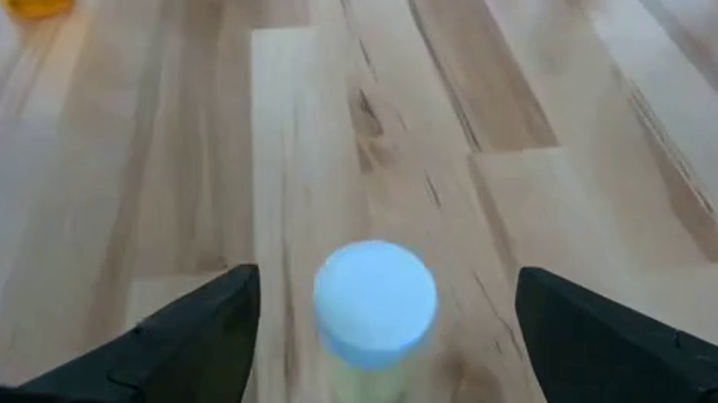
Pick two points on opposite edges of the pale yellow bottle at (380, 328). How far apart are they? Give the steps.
Physical size ≈ 2.4 cm
Opposite edges: (317, 328), (432, 328)
Apparent size = 432 - 317 = 115 px
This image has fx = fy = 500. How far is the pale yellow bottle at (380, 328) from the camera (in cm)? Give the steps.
Distance = focal length × physical size / apparent size = 500 × 2.4 / 115 = 10.4 cm
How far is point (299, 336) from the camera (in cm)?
16.4
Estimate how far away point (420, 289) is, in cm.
10.6
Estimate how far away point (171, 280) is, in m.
0.18
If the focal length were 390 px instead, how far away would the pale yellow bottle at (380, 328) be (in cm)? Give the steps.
Distance = focal length × physical size / apparent size = 390 × 2.4 / 115 = 8.1 cm
